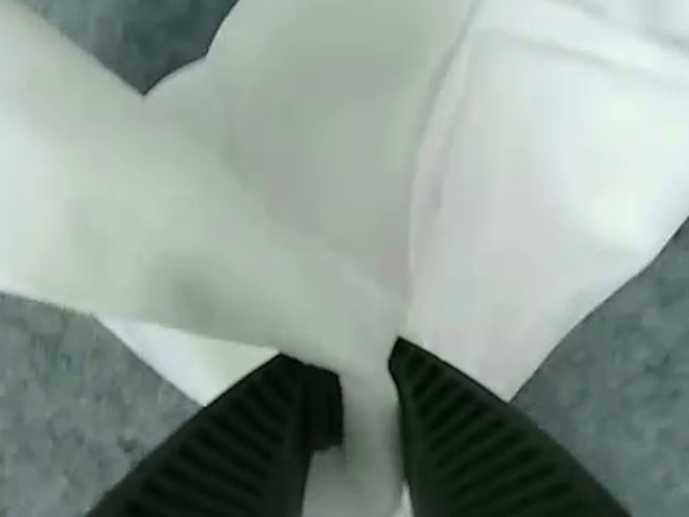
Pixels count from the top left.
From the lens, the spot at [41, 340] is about 9.6 inches away.
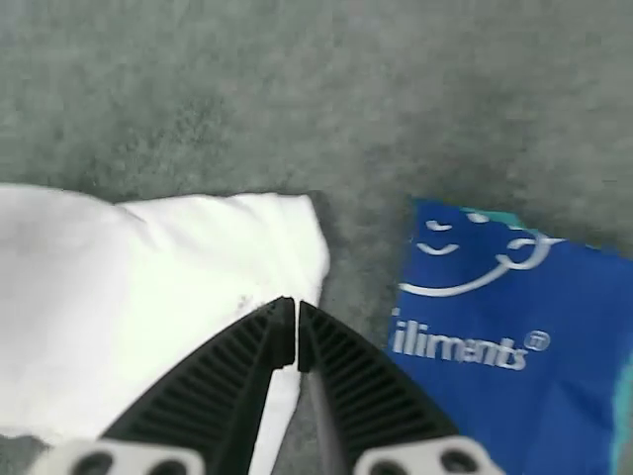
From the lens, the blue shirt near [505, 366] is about 10.3 inches away.
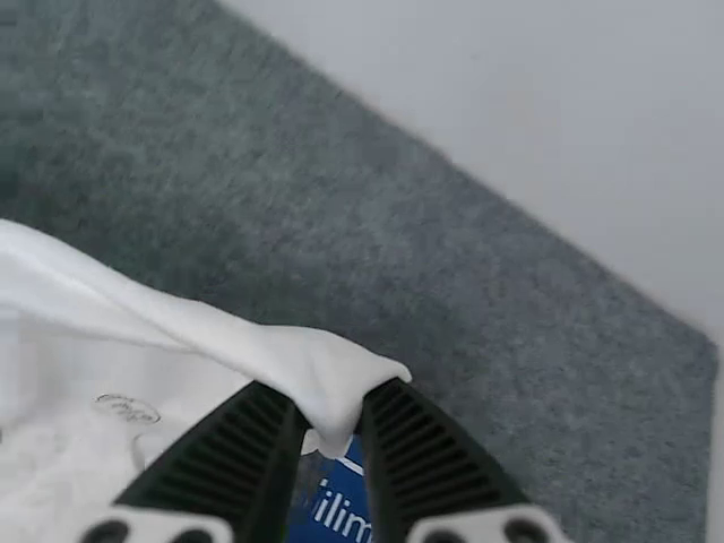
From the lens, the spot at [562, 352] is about 18.4 inches away.
